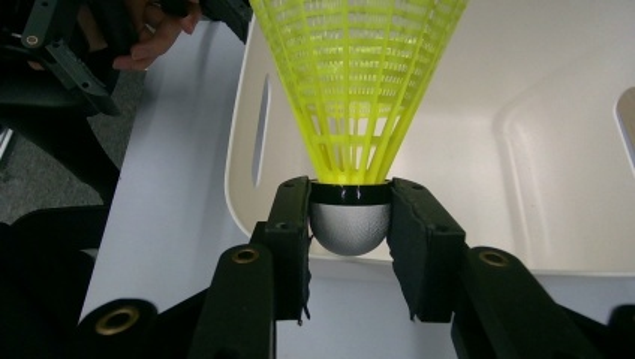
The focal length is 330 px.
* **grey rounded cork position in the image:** x=352, y=225
